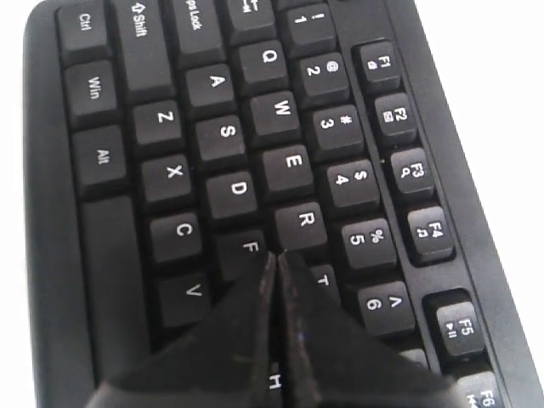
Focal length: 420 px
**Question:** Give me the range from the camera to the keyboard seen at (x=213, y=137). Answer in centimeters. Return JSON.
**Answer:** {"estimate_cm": 13.5}

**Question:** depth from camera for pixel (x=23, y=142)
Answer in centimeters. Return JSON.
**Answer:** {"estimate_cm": 14.4}

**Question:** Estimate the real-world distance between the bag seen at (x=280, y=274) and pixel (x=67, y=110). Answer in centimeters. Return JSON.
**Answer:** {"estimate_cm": null}

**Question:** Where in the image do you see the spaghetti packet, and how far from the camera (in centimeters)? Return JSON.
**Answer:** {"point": null, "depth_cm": null}

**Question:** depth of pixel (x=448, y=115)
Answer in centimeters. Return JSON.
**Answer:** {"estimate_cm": 13.8}

